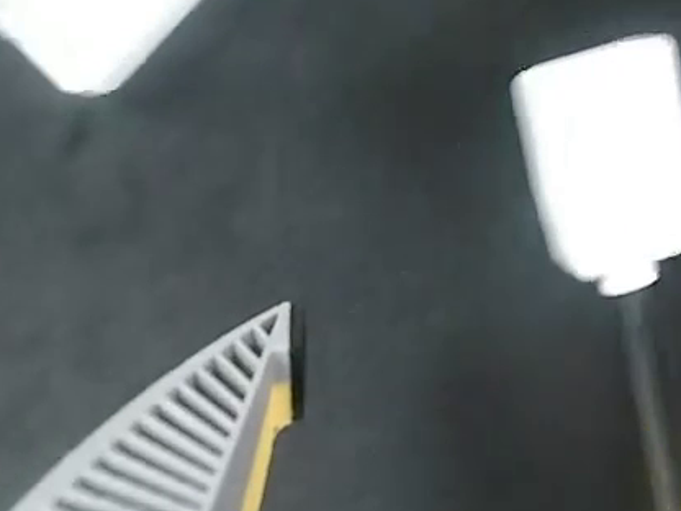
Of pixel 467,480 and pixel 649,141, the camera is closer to pixel 649,141.
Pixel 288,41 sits 7 in from the camera.
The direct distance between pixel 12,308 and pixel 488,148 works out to 5 in.
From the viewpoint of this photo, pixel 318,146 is 7 in away.
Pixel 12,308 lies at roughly 7 in from the camera.
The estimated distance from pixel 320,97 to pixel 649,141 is 3 in.
